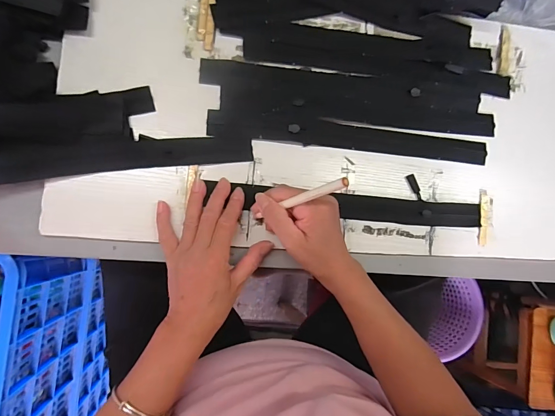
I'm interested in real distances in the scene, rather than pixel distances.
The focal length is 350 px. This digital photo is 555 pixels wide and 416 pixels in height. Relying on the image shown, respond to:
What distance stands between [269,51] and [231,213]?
0.202 m

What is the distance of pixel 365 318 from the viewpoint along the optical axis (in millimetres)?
367

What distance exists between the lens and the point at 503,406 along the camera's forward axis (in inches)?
37.38

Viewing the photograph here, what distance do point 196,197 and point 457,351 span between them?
898 mm

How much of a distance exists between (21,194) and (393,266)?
1.416 ft

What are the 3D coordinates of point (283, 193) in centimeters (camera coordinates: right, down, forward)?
(0.5, -1.4, 35.1)

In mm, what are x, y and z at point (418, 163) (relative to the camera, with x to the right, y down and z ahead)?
(175, -56, 436)

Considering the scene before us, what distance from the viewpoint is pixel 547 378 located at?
2.540ft

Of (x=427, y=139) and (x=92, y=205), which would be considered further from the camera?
(x=427, y=139)

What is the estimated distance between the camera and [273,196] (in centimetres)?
35.2

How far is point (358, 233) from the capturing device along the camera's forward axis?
41.9cm

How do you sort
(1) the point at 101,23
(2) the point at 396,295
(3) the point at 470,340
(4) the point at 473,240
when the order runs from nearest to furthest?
(1) the point at 101,23 → (4) the point at 473,240 → (2) the point at 396,295 → (3) the point at 470,340

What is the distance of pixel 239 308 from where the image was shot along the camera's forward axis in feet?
3.639

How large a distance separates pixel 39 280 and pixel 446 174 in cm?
64.9

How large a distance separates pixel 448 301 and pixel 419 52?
78.6 cm

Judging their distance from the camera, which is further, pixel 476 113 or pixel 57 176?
pixel 476 113

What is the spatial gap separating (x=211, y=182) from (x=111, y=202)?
0.110 m

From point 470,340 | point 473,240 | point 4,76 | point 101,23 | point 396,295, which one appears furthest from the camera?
point 470,340

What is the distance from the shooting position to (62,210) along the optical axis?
367mm

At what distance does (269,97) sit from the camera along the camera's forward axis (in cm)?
40.4

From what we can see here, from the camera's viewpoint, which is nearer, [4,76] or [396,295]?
[4,76]

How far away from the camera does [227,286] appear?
365 millimetres

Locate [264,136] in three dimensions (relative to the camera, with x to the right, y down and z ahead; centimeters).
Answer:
(-1.6, -8.3, 40.6)
